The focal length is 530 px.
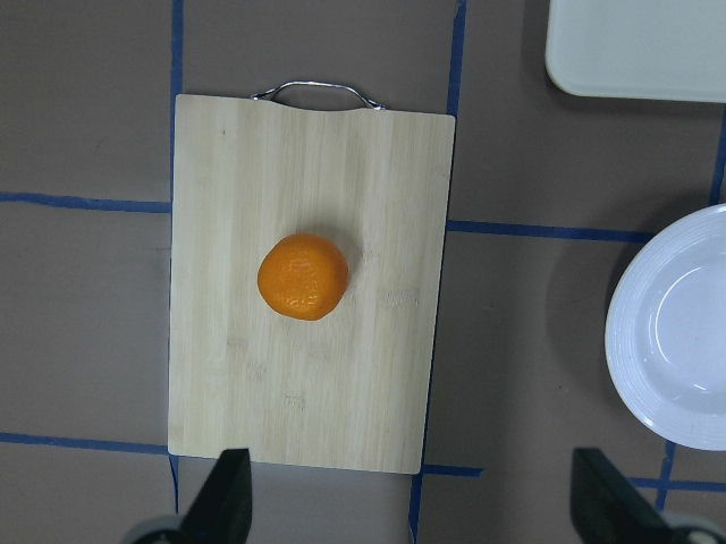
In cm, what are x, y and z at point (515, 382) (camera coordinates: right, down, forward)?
(14.1, 10.2, 49.7)

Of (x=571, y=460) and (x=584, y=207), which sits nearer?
(x=584, y=207)

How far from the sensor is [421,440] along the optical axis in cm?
49.5

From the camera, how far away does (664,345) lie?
48.1 cm

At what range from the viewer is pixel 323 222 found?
465mm

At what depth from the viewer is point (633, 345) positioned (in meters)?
0.463

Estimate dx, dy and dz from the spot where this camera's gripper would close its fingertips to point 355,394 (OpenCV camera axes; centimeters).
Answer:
(-2.2, 5.5, 32.8)

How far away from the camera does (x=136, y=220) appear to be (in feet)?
1.576

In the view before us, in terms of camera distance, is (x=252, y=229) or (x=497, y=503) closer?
(x=252, y=229)

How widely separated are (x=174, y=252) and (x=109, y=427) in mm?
191

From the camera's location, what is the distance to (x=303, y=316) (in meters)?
0.415

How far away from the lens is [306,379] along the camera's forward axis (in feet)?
1.595

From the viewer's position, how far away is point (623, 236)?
0.475 m

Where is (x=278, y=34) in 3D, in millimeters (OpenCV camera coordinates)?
(-75, -207, 454)

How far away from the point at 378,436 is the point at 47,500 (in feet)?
1.120

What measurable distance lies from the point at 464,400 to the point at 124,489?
0.347 metres

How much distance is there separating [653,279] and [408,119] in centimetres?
25.3

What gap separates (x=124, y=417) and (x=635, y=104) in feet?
1.812

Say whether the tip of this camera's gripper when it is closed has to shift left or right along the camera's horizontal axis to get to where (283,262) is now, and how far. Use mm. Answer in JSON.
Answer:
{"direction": "left", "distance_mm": 76}

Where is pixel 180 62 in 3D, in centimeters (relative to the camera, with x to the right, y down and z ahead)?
(-16.1, -18.5, 45.9)

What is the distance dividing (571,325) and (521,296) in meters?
0.055

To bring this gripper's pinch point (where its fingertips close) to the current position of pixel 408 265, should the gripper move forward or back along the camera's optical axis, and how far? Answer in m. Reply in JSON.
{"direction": "forward", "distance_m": 0.310}

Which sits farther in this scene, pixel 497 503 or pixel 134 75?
pixel 497 503

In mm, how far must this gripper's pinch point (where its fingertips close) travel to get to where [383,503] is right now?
395

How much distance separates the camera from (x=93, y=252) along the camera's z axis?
1.594ft
